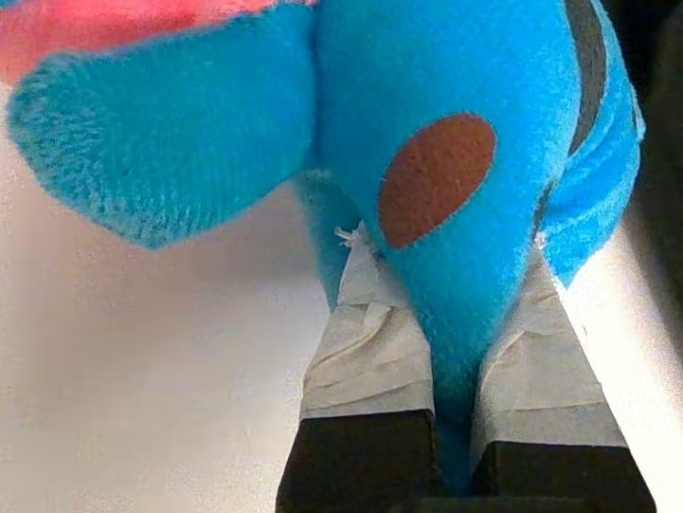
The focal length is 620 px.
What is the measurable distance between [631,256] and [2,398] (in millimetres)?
258

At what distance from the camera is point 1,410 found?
209mm

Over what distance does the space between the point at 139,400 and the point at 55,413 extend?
27mm

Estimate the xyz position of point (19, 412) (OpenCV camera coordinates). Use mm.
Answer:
(-106, 51, 210)

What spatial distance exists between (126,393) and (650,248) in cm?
23.6

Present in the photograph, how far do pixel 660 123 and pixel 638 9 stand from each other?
79 millimetres

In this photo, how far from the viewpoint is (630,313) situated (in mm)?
263

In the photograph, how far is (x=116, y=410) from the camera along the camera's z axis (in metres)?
0.215

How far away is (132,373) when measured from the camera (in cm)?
21.8

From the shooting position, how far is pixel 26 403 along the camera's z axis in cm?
21.1

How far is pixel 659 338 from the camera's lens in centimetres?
26.4

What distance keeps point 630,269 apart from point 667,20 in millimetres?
119

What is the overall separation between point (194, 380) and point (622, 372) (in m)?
0.168

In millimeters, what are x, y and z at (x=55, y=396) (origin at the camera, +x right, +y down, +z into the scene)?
(-96, 47, 213)

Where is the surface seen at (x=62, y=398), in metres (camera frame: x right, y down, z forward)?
(-0.093, 0.047, 0.213)

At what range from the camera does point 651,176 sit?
0.275 meters

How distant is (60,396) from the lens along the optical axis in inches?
8.39

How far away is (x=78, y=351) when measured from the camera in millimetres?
216
